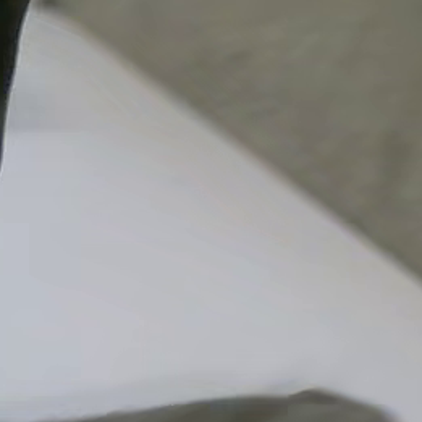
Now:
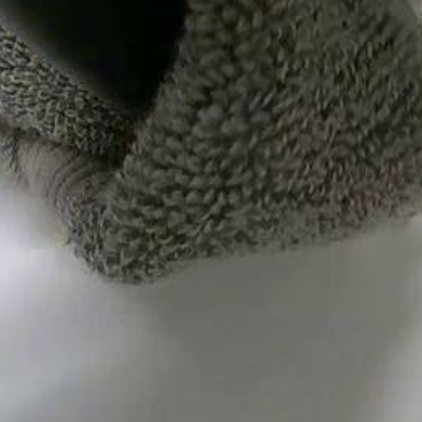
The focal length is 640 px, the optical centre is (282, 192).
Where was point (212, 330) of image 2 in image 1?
out of view
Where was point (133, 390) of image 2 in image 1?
out of view
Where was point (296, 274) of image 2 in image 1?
out of view
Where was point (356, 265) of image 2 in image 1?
out of view
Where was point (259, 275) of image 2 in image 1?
out of view
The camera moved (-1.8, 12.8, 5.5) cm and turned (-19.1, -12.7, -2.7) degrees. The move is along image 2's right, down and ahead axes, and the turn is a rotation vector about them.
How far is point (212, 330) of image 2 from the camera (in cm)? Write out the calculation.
Same point in image 1: out of view, so can't triangulate
Depth by eye ≈ 29.4 cm
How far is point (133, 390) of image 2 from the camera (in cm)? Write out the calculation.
Same point in image 1: out of view, so can't triangulate
Depth by eye ≈ 27.3 cm
